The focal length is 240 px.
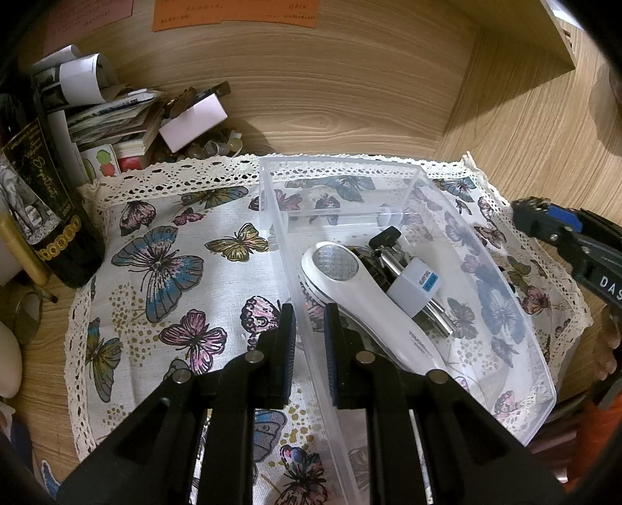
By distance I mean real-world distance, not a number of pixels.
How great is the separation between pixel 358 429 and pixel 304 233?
180 millimetres

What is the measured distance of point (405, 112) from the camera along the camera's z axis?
1.172ft

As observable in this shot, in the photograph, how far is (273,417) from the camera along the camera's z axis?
0.408ft

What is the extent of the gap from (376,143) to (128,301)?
43.7 centimetres

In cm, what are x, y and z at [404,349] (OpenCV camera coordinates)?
(6.5, 6.8, 14.6)

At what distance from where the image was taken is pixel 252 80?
0.821 feet

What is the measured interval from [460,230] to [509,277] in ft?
0.54

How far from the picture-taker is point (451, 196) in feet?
1.15

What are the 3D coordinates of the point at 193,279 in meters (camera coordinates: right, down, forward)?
(-0.097, 0.023, 0.178)

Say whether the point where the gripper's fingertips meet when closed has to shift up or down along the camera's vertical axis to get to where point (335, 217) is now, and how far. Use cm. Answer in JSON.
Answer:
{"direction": "up", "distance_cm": 7.0}

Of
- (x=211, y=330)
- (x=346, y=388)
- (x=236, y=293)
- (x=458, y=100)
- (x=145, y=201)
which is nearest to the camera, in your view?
(x=346, y=388)

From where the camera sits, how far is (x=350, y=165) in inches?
7.79

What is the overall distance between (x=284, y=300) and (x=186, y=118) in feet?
0.69

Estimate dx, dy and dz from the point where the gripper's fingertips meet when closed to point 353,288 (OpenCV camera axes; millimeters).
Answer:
(29, -9, 30)

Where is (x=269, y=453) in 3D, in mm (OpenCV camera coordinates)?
(-26, 125, 106)

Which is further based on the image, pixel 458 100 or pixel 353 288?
pixel 458 100

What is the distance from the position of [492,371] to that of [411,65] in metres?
0.44

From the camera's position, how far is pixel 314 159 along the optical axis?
0.19m

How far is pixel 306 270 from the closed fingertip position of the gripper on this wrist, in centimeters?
4.3

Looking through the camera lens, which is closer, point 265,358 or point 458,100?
point 265,358

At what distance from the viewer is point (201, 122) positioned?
0.21 meters

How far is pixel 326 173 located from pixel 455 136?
0.38 metres

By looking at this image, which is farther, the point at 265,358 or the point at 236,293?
the point at 236,293

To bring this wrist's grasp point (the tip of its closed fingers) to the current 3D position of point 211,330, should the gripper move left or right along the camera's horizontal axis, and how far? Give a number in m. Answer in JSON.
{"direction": "left", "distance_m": 0.071}

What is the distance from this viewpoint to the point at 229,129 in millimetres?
265

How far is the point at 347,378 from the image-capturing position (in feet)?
0.23

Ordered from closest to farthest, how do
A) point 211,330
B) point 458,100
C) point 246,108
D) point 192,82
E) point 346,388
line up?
point 346,388
point 211,330
point 192,82
point 246,108
point 458,100
